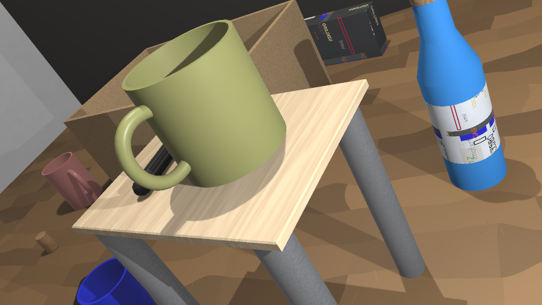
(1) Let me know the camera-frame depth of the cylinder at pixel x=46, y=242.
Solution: 0.816 meters
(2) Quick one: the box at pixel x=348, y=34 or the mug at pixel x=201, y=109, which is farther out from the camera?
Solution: the box
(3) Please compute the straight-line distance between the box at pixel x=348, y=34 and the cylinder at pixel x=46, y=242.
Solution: 0.661 meters
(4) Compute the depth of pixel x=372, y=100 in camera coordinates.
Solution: 0.740 meters
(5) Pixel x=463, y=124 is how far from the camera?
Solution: 0.450 meters
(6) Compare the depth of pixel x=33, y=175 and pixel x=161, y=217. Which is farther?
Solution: pixel x=33, y=175
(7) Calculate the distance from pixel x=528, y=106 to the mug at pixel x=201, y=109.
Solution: 0.454 meters
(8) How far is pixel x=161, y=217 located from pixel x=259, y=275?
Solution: 0.249 meters
